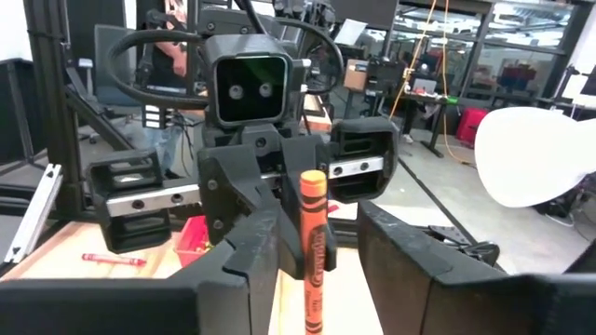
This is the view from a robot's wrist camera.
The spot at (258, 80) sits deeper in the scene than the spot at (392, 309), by 9.9 centimetres.
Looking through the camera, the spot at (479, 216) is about 272.8 centimetres away.
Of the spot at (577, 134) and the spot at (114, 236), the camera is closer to the spot at (114, 236).
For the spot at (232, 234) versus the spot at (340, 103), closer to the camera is the spot at (232, 234).
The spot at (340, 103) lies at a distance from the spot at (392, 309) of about 368.8 centimetres.
